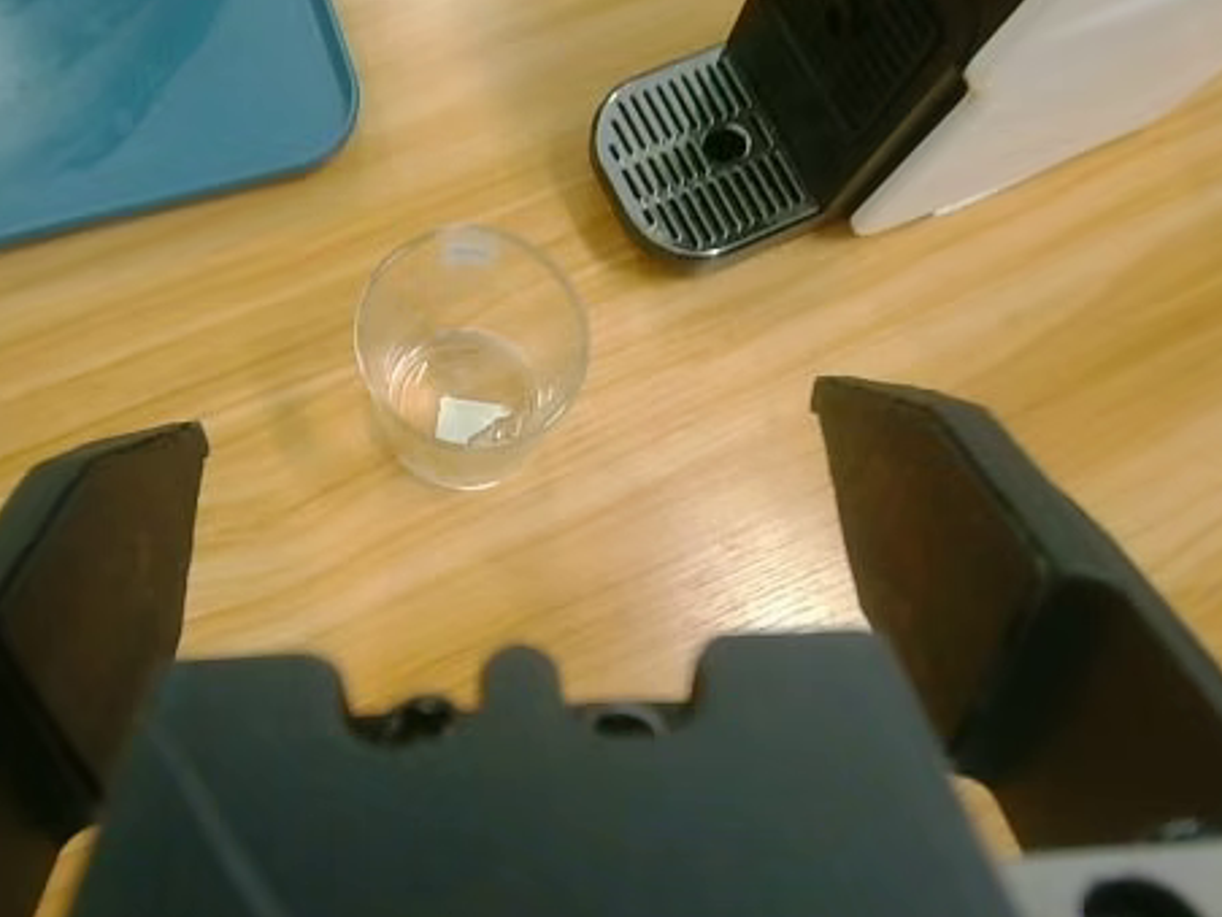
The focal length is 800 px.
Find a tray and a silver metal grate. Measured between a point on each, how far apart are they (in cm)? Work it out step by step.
Tray: pixel (41, 52), depth ≈ 33.3 cm
Silver metal grate: pixel (698, 174), depth ≈ 32.5 cm
Gap in the image plane ≈ 27.7 cm
Depth gap = 33.3 - 32.5 = 0.8 cm
Distance = √(gap in the image plane² + depth gap²) = √(27.7² + 0.8²) = 27.7 cm
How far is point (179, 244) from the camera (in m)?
0.324
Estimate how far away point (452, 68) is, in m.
0.350
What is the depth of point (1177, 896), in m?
0.047
